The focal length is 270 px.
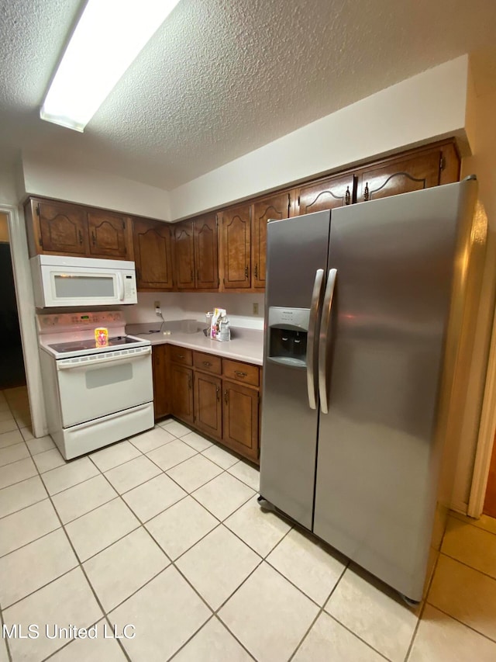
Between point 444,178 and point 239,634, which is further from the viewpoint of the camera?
point 444,178

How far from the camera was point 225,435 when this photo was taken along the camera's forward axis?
7.45ft

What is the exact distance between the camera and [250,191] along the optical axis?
2129mm

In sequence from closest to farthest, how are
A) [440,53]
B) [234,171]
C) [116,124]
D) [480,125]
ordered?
[440,53] < [480,125] < [116,124] < [234,171]

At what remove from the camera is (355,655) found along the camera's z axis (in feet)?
3.39

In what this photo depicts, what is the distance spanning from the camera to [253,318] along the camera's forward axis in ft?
8.86

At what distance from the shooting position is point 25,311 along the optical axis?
2.39m

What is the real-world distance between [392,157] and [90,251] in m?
2.41

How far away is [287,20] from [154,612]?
250cm

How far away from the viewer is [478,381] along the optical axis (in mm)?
1636

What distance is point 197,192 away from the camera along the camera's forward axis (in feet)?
8.52

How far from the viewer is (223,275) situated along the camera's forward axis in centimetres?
249

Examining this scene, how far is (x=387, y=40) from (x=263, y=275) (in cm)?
135

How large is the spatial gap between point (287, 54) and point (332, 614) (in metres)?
2.47

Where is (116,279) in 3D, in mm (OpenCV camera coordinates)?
(-1207, -470, 2502)

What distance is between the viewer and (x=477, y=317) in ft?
5.15

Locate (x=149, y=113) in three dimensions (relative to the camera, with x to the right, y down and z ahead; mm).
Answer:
(-602, -1323, 1660)

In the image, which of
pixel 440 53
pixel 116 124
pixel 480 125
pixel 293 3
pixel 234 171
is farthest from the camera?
pixel 234 171

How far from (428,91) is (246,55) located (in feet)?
2.92

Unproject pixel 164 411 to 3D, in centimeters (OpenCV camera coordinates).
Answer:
(-85, 83, 279)

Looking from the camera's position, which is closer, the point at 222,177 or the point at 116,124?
the point at 116,124

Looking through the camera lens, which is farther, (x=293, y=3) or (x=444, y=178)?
(x=444, y=178)

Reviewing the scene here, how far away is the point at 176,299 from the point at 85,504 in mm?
2301
